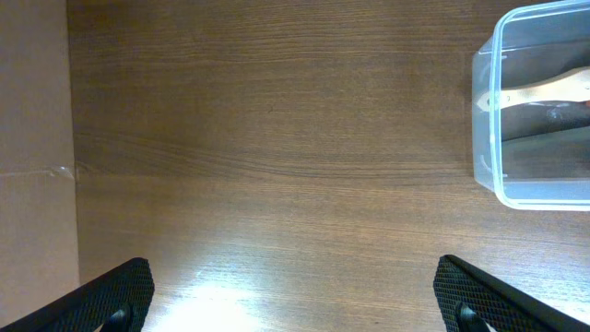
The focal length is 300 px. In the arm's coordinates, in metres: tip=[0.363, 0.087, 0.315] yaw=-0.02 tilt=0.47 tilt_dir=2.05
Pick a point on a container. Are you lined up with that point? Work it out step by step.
Container: pixel (531, 136)
Spot straight below the gripper: (350, 181)
Offset right in the picture ≈ 0.215 m
Offset up in the picture ≈ 0.061 m
Picture right, in the arm's axes = (cos(yaw), sin(yaw)) = (cos(-0.02), sin(-0.02)) = (1.000, -0.020)
Picture up, in the arm's axes = (-sin(yaw), cos(yaw)) = (0.020, 1.000)
Move = offset right × picture right + offset up × picture up = 0.215 × (1.000, -0.020) + 0.061 × (0.020, 1.000) = (0.216, 0.057) m
New position = tip + move = (0.363, 0.087) + (0.216, 0.057) = (0.579, 0.144) m
Length of the move = √(0.216² + 0.057²) = 0.223 m
Lined up (within 0.02 m)? 0.223 ≥ 0.02, so no
